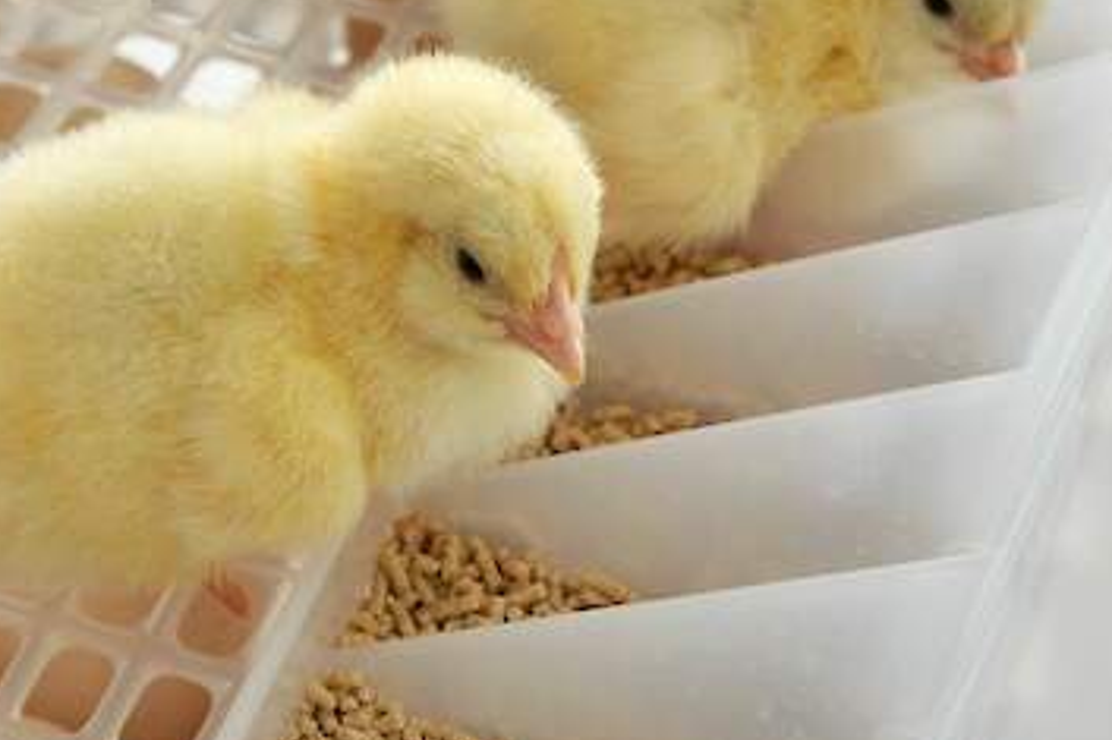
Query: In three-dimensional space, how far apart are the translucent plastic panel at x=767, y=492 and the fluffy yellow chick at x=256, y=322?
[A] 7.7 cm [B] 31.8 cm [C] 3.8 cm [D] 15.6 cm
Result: [A]
